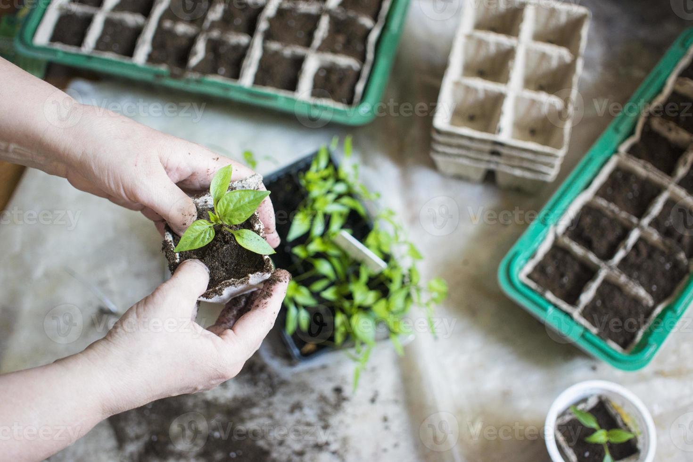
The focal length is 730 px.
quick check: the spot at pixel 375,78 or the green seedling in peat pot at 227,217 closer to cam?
green seedling in peat pot at 227,217
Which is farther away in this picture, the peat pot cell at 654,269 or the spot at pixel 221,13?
spot at pixel 221,13
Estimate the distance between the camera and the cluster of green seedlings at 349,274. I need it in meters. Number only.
0.569
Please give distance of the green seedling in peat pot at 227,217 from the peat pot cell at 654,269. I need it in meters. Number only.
0.349
